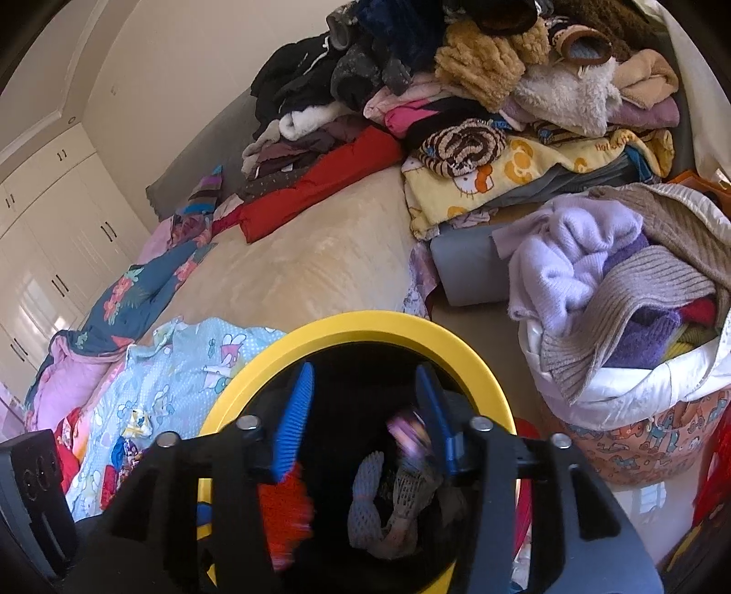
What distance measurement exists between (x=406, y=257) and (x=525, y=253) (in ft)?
1.185

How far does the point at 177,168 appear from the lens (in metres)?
1.525

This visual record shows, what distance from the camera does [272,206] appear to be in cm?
71.2

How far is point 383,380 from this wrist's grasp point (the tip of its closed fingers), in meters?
0.130

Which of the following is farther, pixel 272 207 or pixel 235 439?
pixel 272 207

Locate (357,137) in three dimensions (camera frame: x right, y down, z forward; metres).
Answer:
(-0.017, -0.444, 0.676)

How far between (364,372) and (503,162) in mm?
557

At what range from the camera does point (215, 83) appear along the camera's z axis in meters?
1.197

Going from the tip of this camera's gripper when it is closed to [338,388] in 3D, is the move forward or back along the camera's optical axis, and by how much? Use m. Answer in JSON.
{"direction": "forward", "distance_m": 0.138}

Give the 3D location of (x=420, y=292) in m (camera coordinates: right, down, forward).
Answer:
(0.152, -0.021, 0.747)

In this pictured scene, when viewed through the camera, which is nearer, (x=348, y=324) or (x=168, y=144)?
(x=348, y=324)

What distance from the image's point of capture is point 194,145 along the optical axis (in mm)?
1388

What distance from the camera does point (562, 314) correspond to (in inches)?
11.30

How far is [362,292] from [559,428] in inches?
16.07

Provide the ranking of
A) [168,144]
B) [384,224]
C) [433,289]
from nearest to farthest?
[384,224], [433,289], [168,144]

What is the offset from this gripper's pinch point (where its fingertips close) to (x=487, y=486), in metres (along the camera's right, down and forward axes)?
(0.028, 0.007, -0.079)

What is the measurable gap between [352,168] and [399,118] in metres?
0.184

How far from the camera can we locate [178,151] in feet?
5.306

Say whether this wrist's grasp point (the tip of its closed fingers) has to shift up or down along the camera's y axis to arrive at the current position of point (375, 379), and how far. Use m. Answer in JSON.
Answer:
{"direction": "down", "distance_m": 0.038}

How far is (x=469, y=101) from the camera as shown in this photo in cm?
48.6

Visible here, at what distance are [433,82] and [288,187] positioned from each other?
1.566ft

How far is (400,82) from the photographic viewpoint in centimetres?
47.5

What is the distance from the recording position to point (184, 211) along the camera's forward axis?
1.415 meters

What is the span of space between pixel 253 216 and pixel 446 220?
0.523m

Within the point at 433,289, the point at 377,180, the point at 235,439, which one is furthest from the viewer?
the point at 433,289

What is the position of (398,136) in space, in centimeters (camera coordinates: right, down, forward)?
(9.2, -43.5, 65.2)

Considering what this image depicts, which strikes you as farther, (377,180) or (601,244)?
(377,180)
